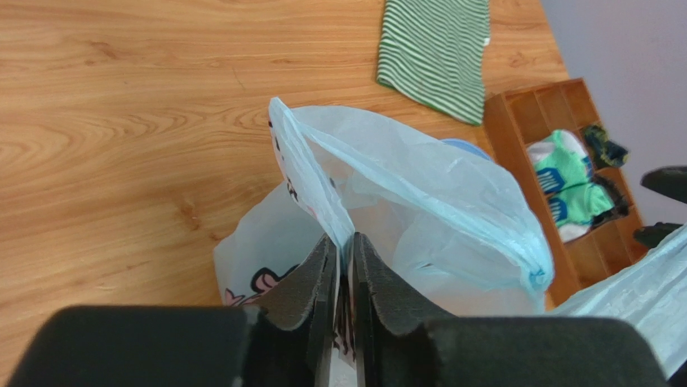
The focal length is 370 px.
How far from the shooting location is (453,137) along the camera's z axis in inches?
21.76

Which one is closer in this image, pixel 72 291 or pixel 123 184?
pixel 72 291

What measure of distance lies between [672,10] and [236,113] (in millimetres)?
778

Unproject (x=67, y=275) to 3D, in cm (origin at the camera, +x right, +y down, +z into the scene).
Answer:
(-23.0, 6.8, 30.3)

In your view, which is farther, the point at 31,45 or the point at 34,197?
the point at 31,45

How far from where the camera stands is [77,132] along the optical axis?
0.33m

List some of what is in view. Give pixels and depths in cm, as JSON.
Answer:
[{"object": "green striped cloth", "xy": [433, 49], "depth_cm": 56.5}, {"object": "wooden compartment tray", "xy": [523, 109], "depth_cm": 62.0}]

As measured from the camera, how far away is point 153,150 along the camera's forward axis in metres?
0.36

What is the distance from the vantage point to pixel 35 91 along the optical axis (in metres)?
0.32

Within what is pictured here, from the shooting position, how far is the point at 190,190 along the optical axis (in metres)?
0.36

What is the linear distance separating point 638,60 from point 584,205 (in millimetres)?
381

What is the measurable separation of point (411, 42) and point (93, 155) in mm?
436

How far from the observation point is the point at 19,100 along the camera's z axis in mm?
316

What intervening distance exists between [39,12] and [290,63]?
24.4 centimetres

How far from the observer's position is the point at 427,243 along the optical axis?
15.7 cm

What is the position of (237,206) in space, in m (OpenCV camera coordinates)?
(-0.110, 0.013, 0.381)

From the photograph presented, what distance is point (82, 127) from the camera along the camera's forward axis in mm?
333

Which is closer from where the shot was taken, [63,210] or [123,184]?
[63,210]
